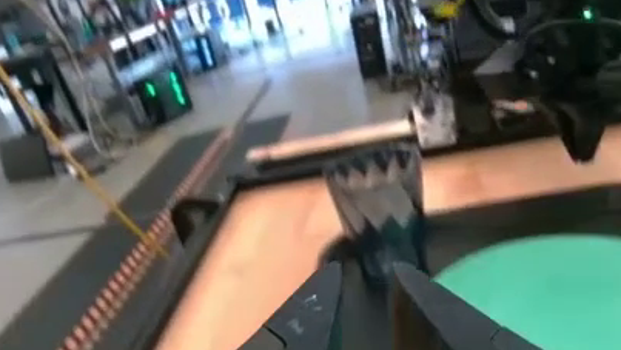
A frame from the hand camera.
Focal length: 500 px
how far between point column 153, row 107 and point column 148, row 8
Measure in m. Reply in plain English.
Best guess: 1.19 meters.
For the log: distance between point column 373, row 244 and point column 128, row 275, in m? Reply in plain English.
Approximately 2.17 meters.
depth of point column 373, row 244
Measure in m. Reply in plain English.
0.46 meters, roughly.
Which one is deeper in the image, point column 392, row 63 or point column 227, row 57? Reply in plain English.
Point column 227, row 57 lies farther out.
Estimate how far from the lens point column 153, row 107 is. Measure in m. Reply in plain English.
Somewhere near 5.00 meters.
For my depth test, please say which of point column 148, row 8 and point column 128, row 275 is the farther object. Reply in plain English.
The more distant is point column 148, row 8.
